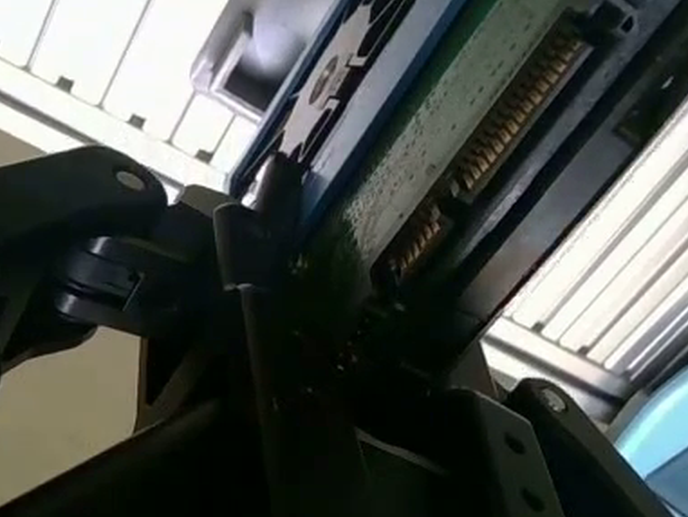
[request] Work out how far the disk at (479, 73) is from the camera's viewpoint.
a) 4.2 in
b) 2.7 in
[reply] a
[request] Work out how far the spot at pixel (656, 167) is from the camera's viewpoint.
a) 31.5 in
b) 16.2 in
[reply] b
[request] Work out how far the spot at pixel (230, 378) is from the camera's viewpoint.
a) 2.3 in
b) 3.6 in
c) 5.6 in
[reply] b
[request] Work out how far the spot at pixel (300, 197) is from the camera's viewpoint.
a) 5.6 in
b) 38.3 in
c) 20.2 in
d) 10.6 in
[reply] a
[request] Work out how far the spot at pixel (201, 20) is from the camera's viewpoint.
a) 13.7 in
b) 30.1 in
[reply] a
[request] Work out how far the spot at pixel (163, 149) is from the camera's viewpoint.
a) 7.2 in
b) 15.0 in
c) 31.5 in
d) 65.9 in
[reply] b
